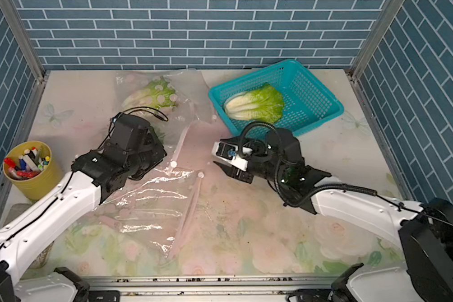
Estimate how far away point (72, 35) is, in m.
1.150
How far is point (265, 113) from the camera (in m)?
1.039
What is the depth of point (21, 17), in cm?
108.4
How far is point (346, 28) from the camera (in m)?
1.129
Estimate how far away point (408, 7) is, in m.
1.001
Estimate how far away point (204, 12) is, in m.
1.073
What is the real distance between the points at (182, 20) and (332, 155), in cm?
63.4
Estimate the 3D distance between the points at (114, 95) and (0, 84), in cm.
34.7
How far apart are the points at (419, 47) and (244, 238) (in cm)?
72.5
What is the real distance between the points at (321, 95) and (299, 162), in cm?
44.8
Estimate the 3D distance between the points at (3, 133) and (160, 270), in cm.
64.3
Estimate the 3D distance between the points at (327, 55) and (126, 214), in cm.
89.4
